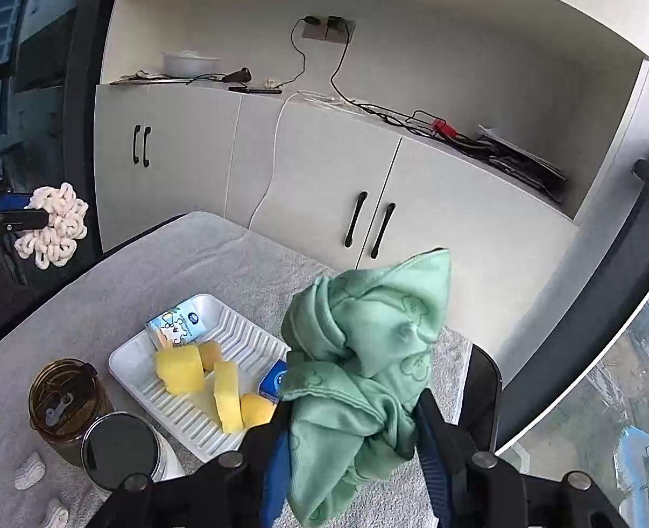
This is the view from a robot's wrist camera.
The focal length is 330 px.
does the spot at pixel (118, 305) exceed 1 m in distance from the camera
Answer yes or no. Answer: no
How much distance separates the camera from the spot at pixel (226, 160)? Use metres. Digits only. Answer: 0.782
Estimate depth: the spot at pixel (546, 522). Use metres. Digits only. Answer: 0.048
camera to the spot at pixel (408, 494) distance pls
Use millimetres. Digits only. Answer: 313
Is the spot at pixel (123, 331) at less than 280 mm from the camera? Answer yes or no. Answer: no
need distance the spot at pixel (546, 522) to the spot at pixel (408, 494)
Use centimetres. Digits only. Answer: 34.1
